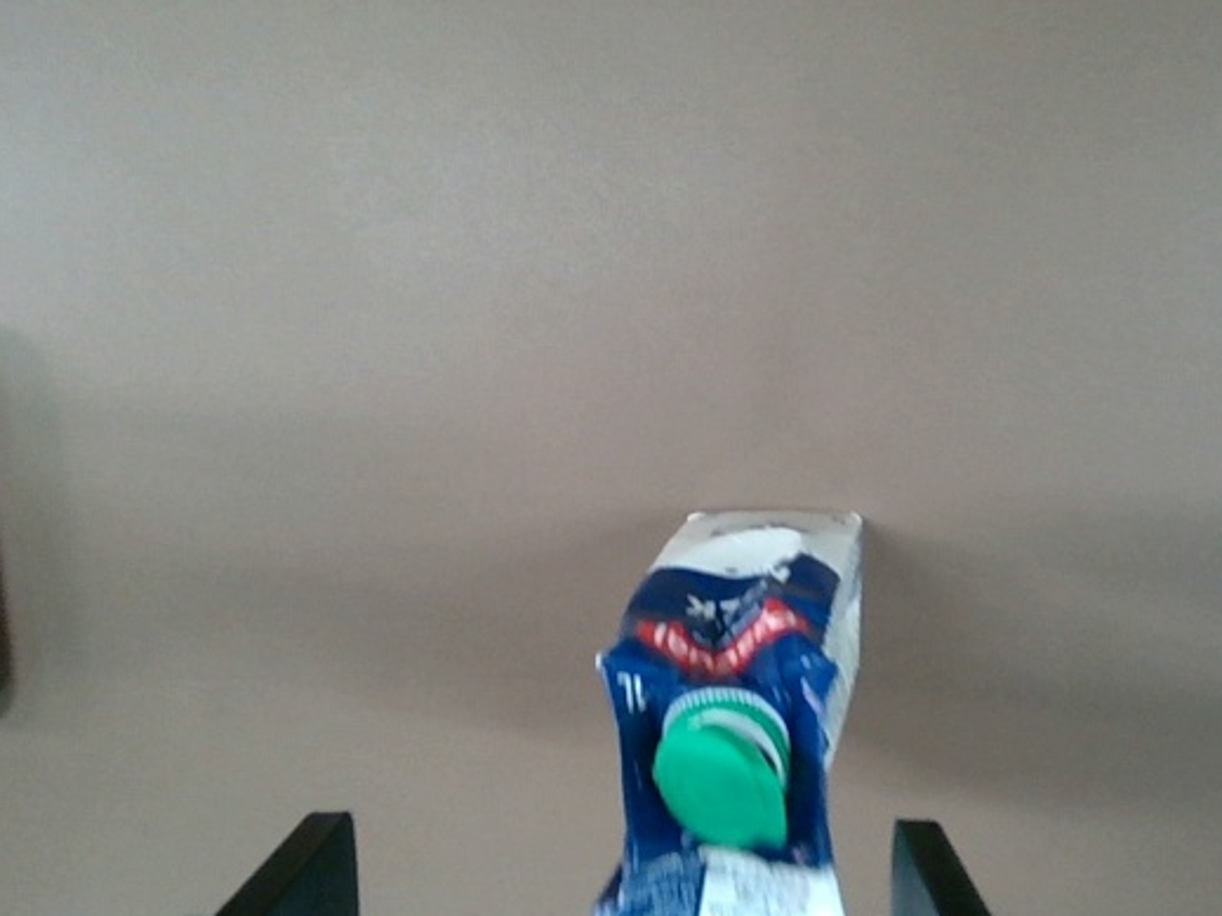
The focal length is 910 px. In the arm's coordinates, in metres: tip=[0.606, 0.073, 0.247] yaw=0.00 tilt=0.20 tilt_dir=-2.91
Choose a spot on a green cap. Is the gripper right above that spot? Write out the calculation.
Green cap: at (726, 752)
Where the gripper would land: (682, 741)
Offset right in the image ≈ 0.011 m
Offset up in the image ≈ -0.001 m
Image right, in the arm's axes = (cos(yaw), sin(yaw)) = (cos(0.00), sin(0.00)) = (1.000, 0.000)
Image up, in the arm's axes = (-sin(yaw), cos(yaw)) = (0.000, 1.000)
Move = offset right × image right + offset up × image up = 0.011 × (1.000, 0.000) + (-0.001) × (0.000, 1.000) = (0.011, -0.001) m
Target = tip + move = (0.606, 0.073) + (0.011, -0.001) = (0.617, 0.072) m
Length of the move = √(0.011² + (-0.001)²) = 0.011 m
Lined up (within 0.02 m)? 0.011 < 0.02, so yes
